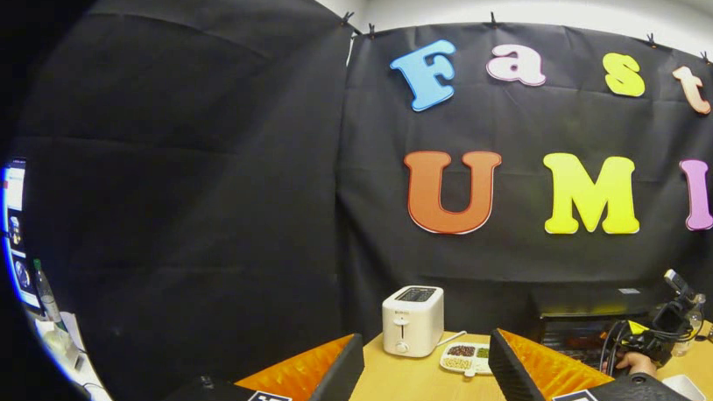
the toaster at pixel [412, 320] compared to the oven at pixel [586, 325], nearer: The oven
camera range to the tray at pixel [467, 357]: 495 mm
the surface at [194, 159] camera range: 615 mm
the surface at [613, 59] depth from viewpoint: 609 mm
the surface at [504, 255] camera range: 728 mm
distance camera to the surface at [471, 338]: 619 mm
the surface at [586, 174] z distance from camera: 653 mm
